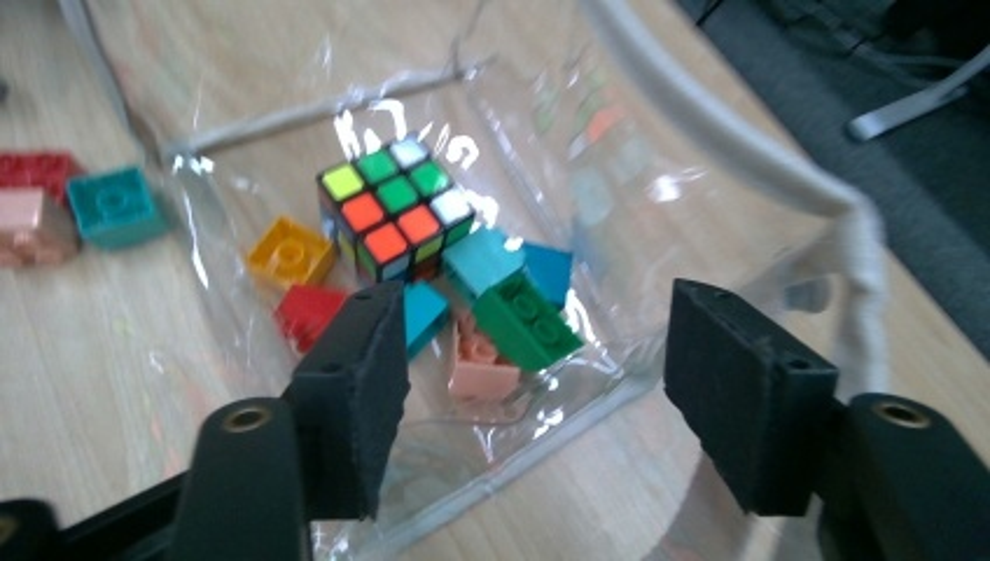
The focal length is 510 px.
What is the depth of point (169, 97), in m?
0.30
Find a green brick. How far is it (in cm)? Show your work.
Location: (526, 321)
Edge pixels: (492, 289), (554, 361)
Span in pixels = sqrt((554 - 492)**2 + (361 - 289)**2) = 95 px
Actual span ~ 4.5 cm
Depth = focal length * actual span / span in pixels = 510 * 4.5 / 95 = 24.2 cm
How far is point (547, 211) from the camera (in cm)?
32.2
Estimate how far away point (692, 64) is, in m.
0.41
